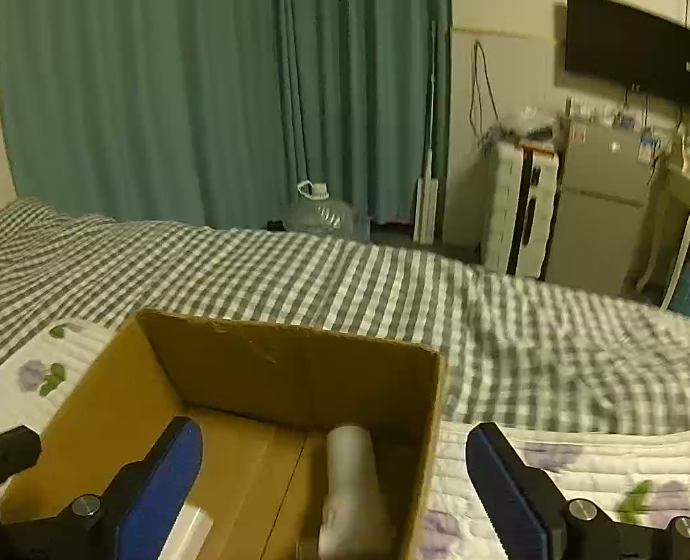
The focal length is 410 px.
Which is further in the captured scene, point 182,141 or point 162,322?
point 182,141

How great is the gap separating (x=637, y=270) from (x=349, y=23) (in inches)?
77.84

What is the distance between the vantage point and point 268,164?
215.1 centimetres

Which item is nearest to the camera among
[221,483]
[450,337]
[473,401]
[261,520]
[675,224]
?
[261,520]

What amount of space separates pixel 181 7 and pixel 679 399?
1816 millimetres

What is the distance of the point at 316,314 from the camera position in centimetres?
41.7

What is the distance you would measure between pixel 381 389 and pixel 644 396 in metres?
0.223

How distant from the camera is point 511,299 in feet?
1.446

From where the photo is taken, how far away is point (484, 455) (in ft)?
0.322

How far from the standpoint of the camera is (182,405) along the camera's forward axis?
324 millimetres

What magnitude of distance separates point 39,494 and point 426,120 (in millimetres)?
2185

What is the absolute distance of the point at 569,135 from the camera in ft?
4.519

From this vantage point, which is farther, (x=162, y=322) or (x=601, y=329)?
(x=601, y=329)

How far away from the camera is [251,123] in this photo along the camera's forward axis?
1.917 metres

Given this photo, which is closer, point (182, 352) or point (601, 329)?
point (182, 352)

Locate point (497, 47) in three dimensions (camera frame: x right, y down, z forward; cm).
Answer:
(73.8, -114.7, 164.3)

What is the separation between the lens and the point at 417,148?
209.2 cm

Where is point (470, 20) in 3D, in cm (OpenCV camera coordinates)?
(61.7, -129.2, 163.9)

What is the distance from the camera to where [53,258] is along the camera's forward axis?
1.818 ft

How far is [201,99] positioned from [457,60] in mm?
1222

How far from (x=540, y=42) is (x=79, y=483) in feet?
7.100

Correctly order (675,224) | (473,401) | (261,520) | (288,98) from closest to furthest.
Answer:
1. (261,520)
2. (473,401)
3. (675,224)
4. (288,98)

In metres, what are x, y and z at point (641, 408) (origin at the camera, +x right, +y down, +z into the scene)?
(0.240, 0.097, 0.250)
